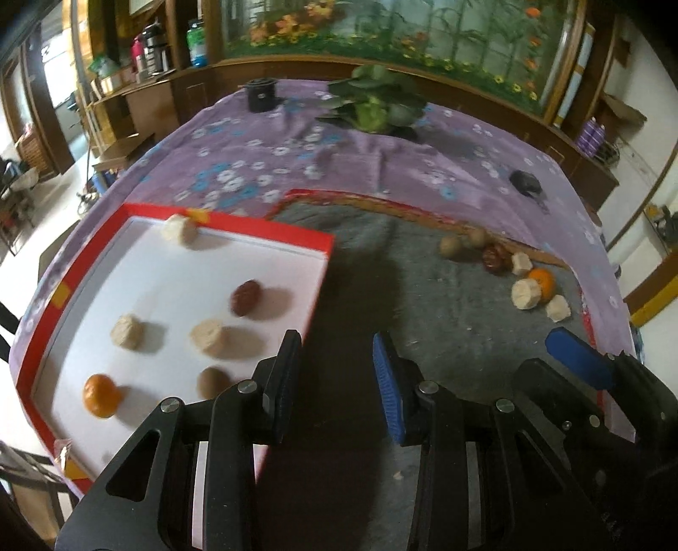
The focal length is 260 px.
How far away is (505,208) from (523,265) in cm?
9.6

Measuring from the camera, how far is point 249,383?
80mm

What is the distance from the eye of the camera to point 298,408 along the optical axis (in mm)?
153

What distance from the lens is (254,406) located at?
72 mm

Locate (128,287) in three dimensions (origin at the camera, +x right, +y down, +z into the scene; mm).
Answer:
(-197, 10, 190)

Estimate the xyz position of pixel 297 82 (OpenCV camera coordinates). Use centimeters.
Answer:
(-9.7, -49.4, 52.7)

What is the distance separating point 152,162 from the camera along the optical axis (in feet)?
1.03

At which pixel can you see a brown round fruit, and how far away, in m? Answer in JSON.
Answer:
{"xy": [214, 382], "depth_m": 0.139}

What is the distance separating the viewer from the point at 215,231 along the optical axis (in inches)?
9.03

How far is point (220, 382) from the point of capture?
0.14m

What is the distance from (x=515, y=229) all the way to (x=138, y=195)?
0.51 meters

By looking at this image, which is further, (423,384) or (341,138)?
(341,138)

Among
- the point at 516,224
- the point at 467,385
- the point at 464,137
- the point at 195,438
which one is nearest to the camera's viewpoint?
the point at 195,438

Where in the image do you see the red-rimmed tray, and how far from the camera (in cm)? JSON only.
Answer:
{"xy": [263, 225], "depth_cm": 21.0}

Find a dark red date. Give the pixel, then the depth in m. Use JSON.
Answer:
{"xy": [245, 293], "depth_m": 0.179}

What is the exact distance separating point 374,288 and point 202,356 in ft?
0.47

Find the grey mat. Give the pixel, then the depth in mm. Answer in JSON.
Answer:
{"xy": [424, 305], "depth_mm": 208}

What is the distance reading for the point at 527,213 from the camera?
0.31 metres

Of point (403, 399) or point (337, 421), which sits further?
point (337, 421)

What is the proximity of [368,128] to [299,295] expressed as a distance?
30.6 cm

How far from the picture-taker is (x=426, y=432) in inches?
2.48
